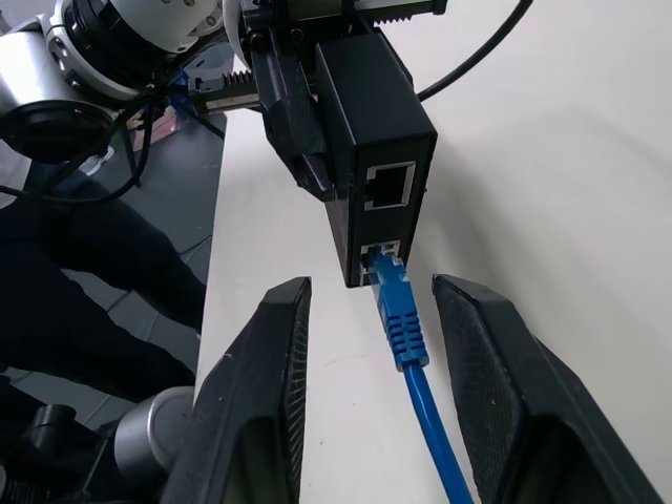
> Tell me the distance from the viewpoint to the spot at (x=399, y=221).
11.8 cm
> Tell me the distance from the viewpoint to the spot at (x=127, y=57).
22.4 cm
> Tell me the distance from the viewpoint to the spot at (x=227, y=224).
32.8 cm
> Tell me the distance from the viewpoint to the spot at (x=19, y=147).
24.8 cm
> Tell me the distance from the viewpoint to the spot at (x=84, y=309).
75.2 cm
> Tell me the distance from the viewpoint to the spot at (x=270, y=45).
12.7 cm
